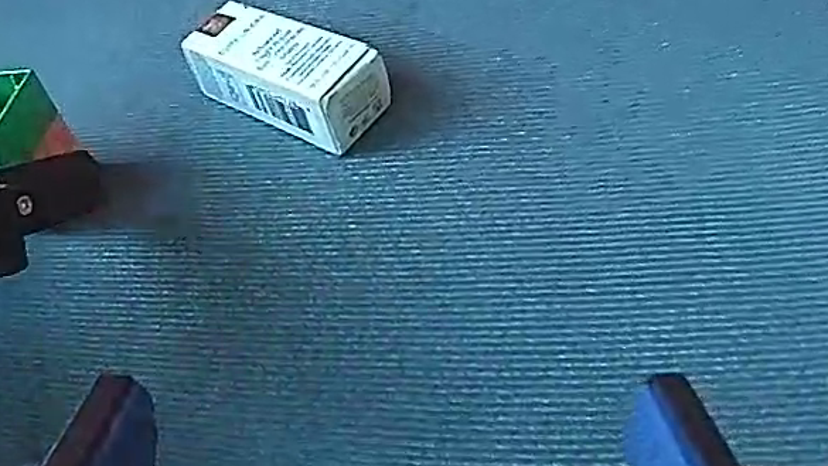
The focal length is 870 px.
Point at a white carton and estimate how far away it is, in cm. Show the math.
Position in the image: (306, 81)
Endpoints: (263, 120), (308, 24)
Apparent size = √((308 − 263)² + (120 − 24)²) = 106 px
Real size ≈ 3.1 cm
Depth = focal length × real size ÷ apparent size = 870 × 3.1 ÷ 106 = 25.4 cm
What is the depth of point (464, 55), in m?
0.269
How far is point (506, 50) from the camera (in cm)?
26.7
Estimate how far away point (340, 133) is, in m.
0.244
